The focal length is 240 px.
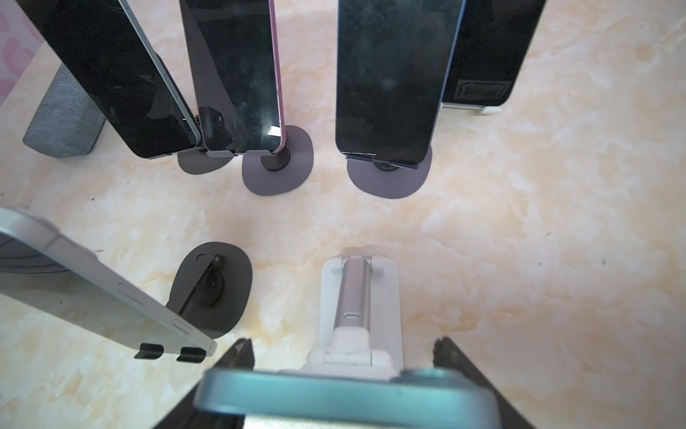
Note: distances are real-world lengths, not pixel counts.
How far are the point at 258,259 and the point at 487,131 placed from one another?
0.254 meters

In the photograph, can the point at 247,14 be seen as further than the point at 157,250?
No

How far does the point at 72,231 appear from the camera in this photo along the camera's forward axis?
280mm

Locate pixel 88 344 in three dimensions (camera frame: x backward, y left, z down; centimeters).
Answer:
(-23.1, 24.3, 11.6)

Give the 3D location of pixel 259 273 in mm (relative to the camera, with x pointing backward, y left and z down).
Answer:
(-228, 77, 52)

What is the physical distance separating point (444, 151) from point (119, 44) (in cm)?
28.3

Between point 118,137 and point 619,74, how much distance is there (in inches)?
22.67

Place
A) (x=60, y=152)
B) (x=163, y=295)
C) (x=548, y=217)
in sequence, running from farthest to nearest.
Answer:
(x=60, y=152), (x=163, y=295), (x=548, y=217)

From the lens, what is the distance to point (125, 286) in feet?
0.373

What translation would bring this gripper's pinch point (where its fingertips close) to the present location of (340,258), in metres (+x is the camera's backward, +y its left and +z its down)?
(-0.121, -0.001, -0.014)

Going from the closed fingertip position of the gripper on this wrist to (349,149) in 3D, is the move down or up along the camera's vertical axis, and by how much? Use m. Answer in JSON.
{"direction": "up", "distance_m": 0.098}

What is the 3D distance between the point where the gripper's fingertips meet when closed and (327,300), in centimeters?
11.8

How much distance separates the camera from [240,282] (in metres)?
0.226

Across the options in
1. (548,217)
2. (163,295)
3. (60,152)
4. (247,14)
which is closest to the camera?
(247,14)

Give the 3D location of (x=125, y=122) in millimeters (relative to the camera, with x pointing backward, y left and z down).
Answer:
(-217, 195, -79)

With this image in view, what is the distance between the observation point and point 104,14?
0.560 ft

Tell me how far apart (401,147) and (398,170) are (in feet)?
0.218

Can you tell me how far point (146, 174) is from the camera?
0.950 feet

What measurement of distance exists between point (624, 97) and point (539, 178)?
0.389ft

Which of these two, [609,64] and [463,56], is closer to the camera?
[463,56]

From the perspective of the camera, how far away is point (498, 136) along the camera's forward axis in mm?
235

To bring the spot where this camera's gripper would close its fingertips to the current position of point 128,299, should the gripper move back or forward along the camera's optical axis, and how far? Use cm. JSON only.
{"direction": "forward", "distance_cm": 2.2}

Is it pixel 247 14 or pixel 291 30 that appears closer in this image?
pixel 247 14

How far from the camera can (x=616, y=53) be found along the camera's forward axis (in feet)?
0.801

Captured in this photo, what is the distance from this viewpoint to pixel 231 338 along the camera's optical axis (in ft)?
0.697

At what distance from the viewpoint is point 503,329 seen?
181 mm

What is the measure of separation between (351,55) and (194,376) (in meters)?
0.267
